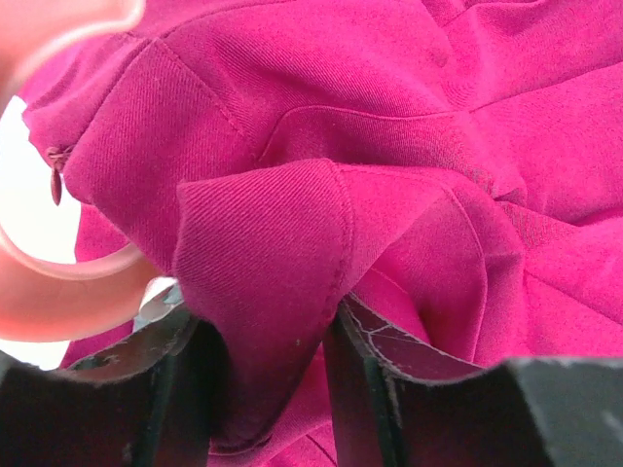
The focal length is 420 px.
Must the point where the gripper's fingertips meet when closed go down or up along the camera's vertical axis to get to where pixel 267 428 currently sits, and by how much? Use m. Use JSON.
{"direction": "down", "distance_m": 0.038}

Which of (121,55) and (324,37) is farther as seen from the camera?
(324,37)

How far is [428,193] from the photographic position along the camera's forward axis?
0.439ft

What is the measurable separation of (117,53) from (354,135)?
7.3 centimetres

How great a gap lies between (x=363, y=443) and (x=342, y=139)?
0.090 meters

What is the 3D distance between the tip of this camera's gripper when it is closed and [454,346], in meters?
0.082

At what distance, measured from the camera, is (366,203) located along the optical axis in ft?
0.345

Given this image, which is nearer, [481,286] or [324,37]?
[324,37]

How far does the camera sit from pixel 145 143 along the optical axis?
9.8 cm

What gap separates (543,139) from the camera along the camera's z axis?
0.843ft

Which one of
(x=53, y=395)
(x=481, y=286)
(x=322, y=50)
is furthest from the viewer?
(x=481, y=286)

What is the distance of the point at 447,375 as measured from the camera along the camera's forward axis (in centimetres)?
6.9

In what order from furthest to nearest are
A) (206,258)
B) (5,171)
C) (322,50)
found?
(5,171)
(322,50)
(206,258)

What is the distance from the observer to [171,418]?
7.2 centimetres

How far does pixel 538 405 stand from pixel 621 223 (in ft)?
0.943

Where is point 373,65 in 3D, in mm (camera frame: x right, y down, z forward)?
(19, -53, 134)

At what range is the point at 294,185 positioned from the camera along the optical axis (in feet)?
0.309

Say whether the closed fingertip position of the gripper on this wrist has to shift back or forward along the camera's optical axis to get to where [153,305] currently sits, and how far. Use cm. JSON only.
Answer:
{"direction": "back", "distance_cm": 4.4}

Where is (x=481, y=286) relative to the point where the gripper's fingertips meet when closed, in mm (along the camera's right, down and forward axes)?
(81, 3, 21)

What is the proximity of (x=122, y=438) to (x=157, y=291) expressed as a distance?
2.14 inches

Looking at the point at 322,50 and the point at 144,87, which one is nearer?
the point at 144,87

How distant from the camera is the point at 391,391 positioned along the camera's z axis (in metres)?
0.061

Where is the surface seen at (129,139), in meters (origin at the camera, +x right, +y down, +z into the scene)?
(-0.043, -0.022, 0.096)

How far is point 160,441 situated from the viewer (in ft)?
0.211

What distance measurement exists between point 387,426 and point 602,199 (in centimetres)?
26.5

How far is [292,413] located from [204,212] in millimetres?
70

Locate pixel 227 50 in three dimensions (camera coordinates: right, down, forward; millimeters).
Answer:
(-21, -46, 104)
